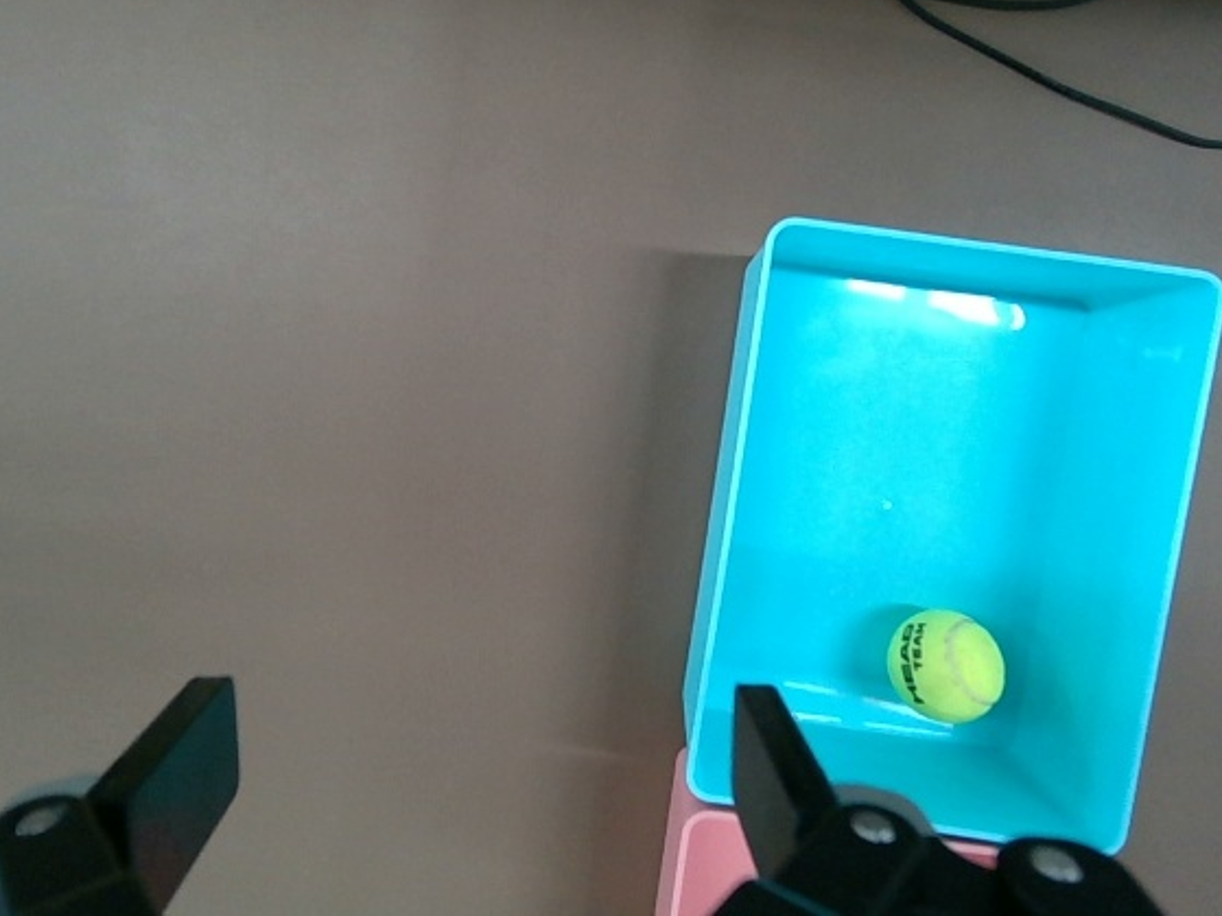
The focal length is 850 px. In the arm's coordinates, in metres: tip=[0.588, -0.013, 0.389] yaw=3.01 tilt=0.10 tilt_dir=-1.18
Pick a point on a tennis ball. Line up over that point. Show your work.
Tennis ball: pixel (943, 654)
Spot straight below the gripper: (554, 466)
Gap right in the picture ≈ 0.227 m
Gap up in the picture ≈ -0.104 m
Picture right, in the arm's axes = (cos(yaw), sin(yaw)) = (cos(3.01), sin(3.01)) = (-0.991, 0.131)
Picture up, in the arm's axes = (-sin(yaw), cos(yaw)) = (-0.131, -0.991)
Move = gap right × picture right + gap up × picture up = 0.227 × (-0.991, 0.131) + (-0.104) × (-0.131, -0.991) = (-0.211, 0.133) m
Goal = tip + move = (0.588, -0.013) + (-0.211, 0.133) = (0.377, 0.120) m
Length of the move = √((-0.211)² + 0.133²) = 0.249 m
Lined up before moving (within 0.02 m)? 0.249 ≥ 0.02, so no
